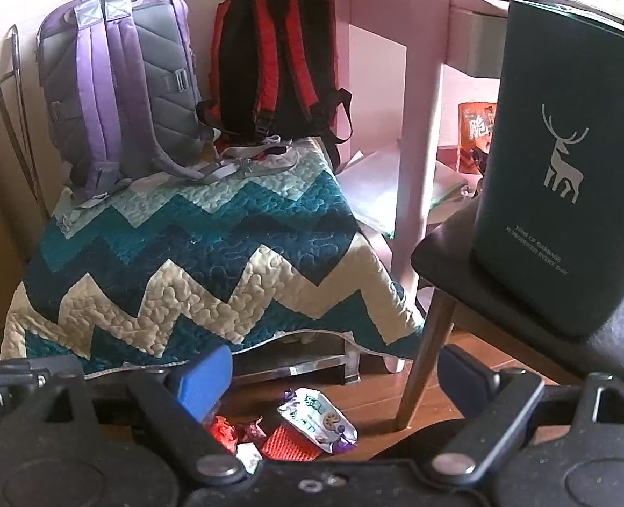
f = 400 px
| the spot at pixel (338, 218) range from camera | 66 cm |
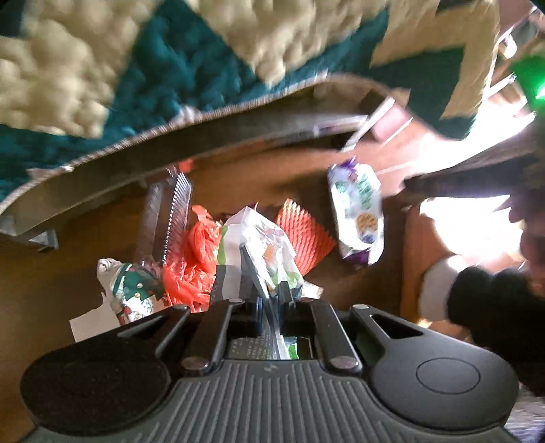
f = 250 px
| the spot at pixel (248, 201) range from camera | 40 cm |
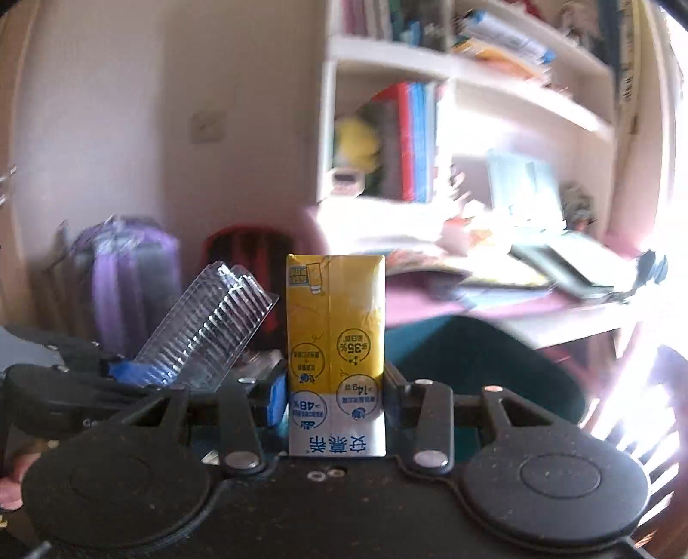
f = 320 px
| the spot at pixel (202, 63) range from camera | 66 cm |
